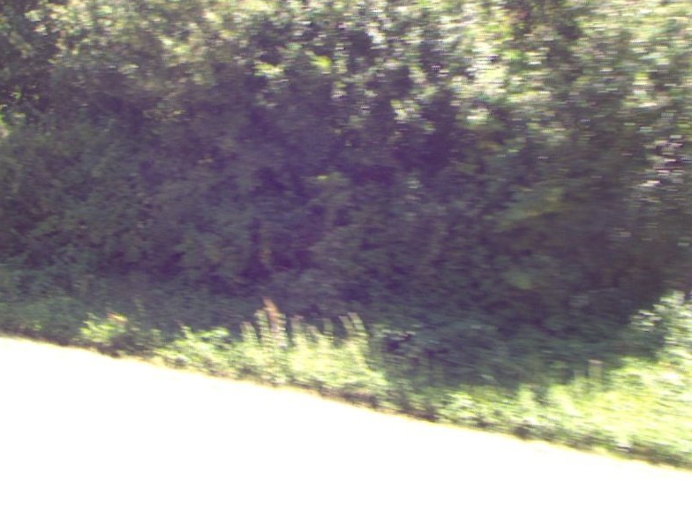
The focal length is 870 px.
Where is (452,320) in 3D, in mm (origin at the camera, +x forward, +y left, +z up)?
(17783, -2112, -1199)

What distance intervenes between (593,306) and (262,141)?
8.21 metres

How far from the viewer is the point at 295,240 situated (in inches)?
775

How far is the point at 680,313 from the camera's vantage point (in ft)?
56.0

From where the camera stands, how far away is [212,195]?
809 inches

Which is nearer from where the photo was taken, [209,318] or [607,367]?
[607,367]

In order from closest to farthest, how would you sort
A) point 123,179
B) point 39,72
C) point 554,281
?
point 554,281 < point 123,179 < point 39,72

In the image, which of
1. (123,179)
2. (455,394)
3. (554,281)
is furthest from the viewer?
(123,179)

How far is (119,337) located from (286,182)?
5.01 m

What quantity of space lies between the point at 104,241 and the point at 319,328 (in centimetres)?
705

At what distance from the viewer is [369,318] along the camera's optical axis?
59.3 ft

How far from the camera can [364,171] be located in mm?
19442

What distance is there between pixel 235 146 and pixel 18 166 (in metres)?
6.36

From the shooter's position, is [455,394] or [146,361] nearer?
[455,394]

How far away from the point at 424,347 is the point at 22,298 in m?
10.7

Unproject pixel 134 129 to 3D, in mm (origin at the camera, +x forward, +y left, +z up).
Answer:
(22642, 5573, 3297)

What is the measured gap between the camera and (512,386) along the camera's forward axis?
15344 mm

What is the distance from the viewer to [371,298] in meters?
19.1

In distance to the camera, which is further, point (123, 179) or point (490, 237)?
point (123, 179)

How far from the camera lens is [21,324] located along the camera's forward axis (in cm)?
1936

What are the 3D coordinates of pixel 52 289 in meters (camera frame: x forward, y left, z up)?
(21.21, 7.35, -0.74)

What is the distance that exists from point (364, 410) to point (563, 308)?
5.11m

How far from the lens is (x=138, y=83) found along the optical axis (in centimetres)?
1911
